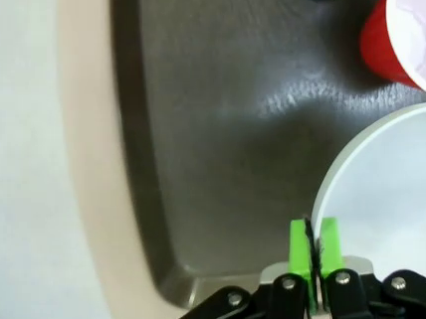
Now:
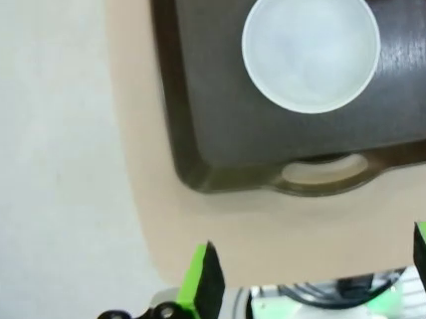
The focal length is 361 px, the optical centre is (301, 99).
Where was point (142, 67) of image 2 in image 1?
[107, 163]
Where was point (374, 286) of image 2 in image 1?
out of view
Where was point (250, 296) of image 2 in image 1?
out of view
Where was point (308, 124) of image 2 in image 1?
hidden
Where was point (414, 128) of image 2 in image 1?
hidden
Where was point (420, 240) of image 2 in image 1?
on the gripper
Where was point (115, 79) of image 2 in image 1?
[76, 174]
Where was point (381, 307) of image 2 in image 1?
out of view
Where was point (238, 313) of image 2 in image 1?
out of view
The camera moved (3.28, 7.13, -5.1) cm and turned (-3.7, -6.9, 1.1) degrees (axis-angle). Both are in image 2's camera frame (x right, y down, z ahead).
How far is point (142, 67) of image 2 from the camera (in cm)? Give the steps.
Match in image 1: (107, 163)
Lens distortion: too large to triangulate
Depth by eye ≈ 34.1 cm
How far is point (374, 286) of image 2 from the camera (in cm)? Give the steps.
Match in image 1: out of view, so can't triangulate
Depth by eye ≈ 49.3 cm
